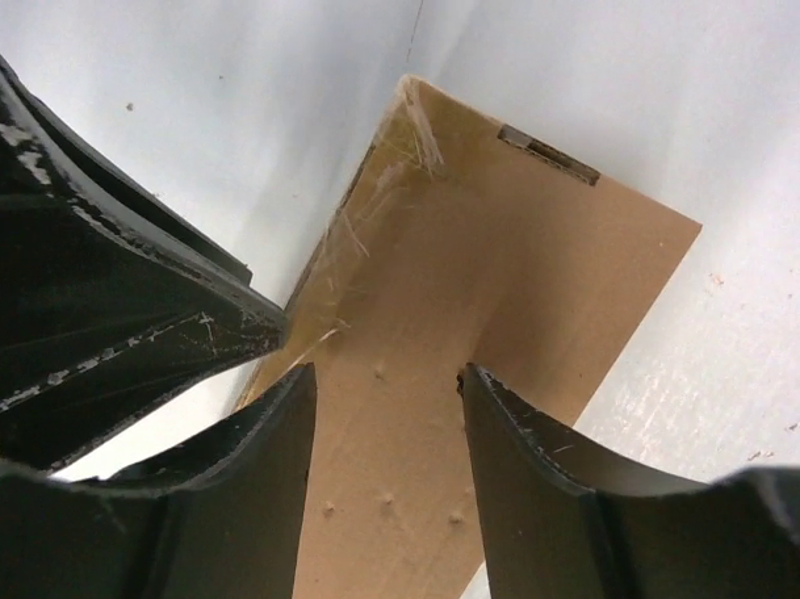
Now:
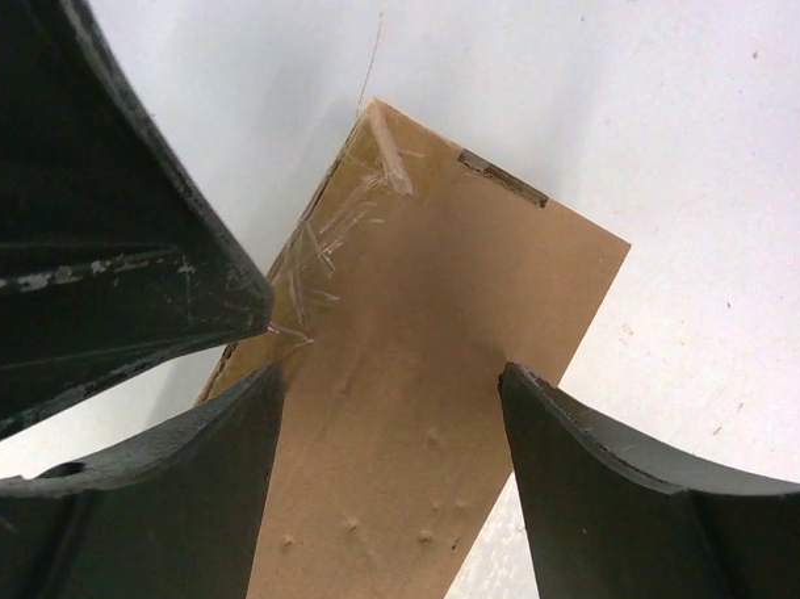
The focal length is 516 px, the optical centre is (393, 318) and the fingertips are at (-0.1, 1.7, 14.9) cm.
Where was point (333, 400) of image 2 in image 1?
[369, 384]
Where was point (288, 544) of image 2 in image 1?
[330, 510]
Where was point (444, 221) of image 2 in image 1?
[481, 205]
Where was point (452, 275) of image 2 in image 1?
[486, 258]
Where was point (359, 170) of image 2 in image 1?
[393, 154]
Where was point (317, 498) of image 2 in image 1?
[355, 472]
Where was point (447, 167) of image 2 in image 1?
[485, 146]
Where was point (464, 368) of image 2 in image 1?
[499, 358]
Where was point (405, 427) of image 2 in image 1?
[438, 413]
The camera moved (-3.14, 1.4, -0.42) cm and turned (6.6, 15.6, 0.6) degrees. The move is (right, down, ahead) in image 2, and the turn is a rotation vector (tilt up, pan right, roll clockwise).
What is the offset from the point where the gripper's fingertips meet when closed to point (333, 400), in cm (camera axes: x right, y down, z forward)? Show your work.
In image 1: (369, 384)
Lens distortion: small
Without the rotation = (369, 384) rotated by (-6.6, -15.6, -0.6) degrees = (221, 452)
Disparity in x = 221 - 333 = -112 px
Pixels from centre = 221 - 393 = -172 px
Depth = (focal length × move right - pixels from centre × move ahead) / disparity = (516 × (-3.14) - (-172) × (-0.42)) / (-112) = (-1620.24 - 72.24) / (-112) = -1692.48 / (-112) = 15.1 cm
Right of the camera = (x - centre x) × depth / focal length = (333 - 393) × 15.1 / 516 = -1.8 cm
Down from the camera = (y - centre y) × depth / focal length = (400 - 318) × 15.1 / 516 = 2.4 cm
Offset = (right, down, depth) - fingertips = (-1.8, 2.4, 15.1) - (-0.1, 1.7, 14.9) = (-1.7, 0.7, 0.2) cm
Between the fingers? yes
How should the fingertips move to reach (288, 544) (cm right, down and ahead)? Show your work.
In image 1: (330, 510)
Lens distortion: small
Without the rotation = (330, 510) rotated by (-6.6, -15.6, -0.6) degrees = (173, 601)
Disparity in x = 173 - 288 = -115 px
Pixels from centre = 173 - 393 = -220 px
Depth = (focal length × move right - pixels from centre × move ahead) / disparity = (516 × (-3.14) - (-220) × (-0.42)) / (-115) = (-1620.24 - 92.4) / (-115) = -1712.64 / (-115) = 14.9 cm
Right of the camera = (x - centre x) × depth / focal length = (288 - 393) × 14.9 / 516 = -3.0 cm
Down from the camera = (y - centre y) × depth / focal length = (544 - 318) × 14.9 / 516 = 6.5 cm
Offset = (right, down, depth) - fingertips = (-3.0, 6.5, 14.9) - (-0.1, 1.7, 14.9) = (-2.9, 4.8, 0.0) cm
Between the fingers? no
